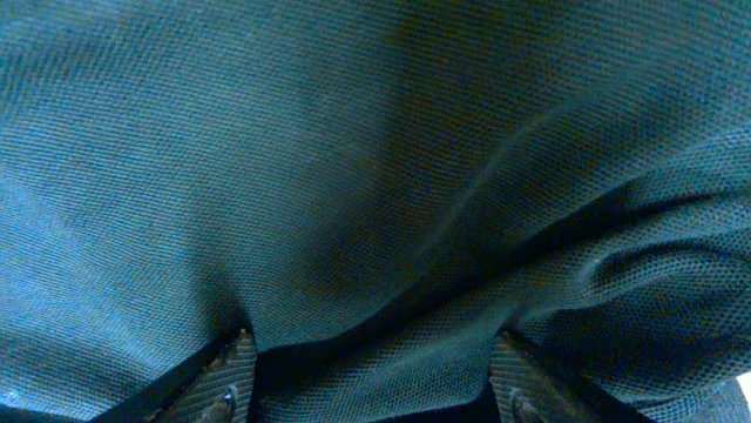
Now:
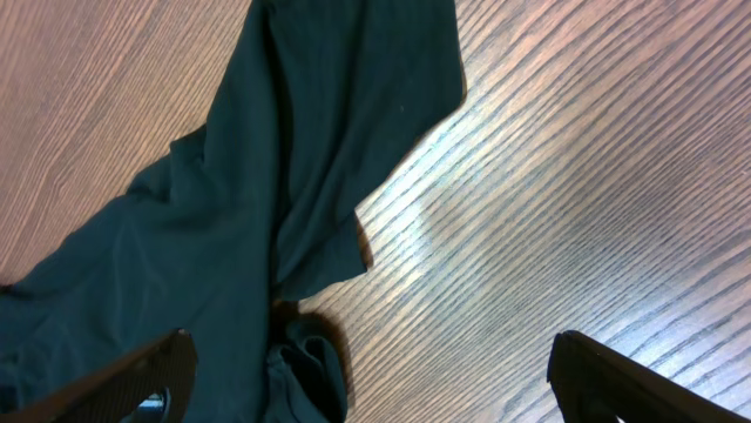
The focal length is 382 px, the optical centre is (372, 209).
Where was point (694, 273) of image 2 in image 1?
out of view
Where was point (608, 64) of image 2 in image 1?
out of view
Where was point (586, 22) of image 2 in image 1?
out of view
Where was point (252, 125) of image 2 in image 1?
out of view
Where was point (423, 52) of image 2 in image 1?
out of view
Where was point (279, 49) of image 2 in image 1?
out of view
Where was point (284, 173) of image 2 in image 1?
out of view
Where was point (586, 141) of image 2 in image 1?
out of view
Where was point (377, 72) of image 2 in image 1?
out of view
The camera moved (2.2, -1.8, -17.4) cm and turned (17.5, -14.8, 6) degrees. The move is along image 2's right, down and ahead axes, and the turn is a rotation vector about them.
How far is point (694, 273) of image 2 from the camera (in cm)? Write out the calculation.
Match in image 1: out of view, so can't triangulate
Estimated depth ≈ 19.9 cm
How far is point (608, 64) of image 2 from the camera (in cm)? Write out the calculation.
Match in image 1: out of view, so can't triangulate
Estimated depth ≈ 19.9 cm
